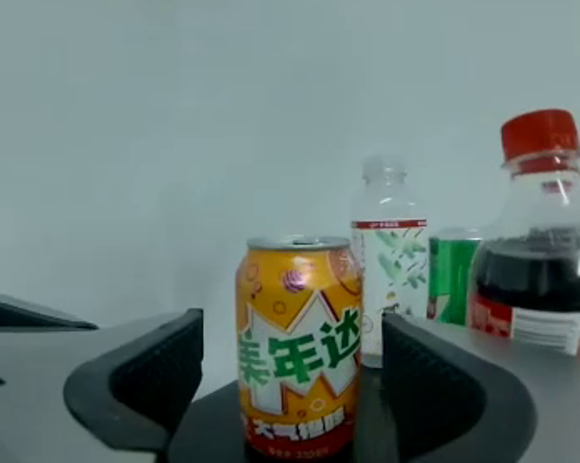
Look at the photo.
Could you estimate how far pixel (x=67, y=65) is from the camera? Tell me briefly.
Its depth is about 46.5 cm.
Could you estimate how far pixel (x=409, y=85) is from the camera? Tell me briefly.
Its depth is about 35.5 cm.
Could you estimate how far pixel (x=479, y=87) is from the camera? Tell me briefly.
Its depth is about 29.6 cm.
